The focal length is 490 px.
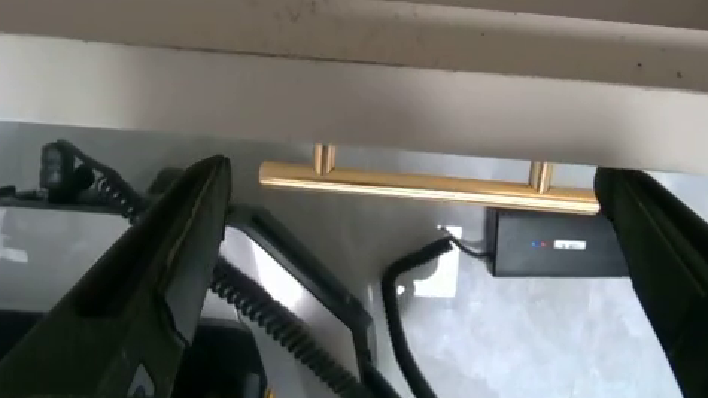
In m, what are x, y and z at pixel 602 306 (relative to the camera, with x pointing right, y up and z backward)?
(0.354, -0.153, -0.667)

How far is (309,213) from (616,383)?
523mm

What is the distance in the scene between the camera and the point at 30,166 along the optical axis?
0.655 metres

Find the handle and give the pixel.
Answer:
(427, 184)

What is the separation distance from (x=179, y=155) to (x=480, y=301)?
1.480ft

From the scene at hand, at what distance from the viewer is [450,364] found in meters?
0.705

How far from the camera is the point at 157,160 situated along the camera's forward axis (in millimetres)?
624

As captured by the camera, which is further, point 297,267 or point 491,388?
point 491,388

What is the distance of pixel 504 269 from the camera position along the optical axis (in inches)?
24.92

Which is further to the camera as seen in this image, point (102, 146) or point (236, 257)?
point (102, 146)

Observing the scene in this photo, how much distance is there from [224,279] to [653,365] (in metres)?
0.645

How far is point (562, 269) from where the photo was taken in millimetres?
629

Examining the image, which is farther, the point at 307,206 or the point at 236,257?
the point at 307,206

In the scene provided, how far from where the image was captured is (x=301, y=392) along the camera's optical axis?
0.446 meters

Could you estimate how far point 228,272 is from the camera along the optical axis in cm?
41.5

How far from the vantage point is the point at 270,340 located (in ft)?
1.411

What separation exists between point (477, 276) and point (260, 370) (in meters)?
0.337

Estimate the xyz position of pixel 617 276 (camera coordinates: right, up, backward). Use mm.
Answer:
(353, -104, -626)
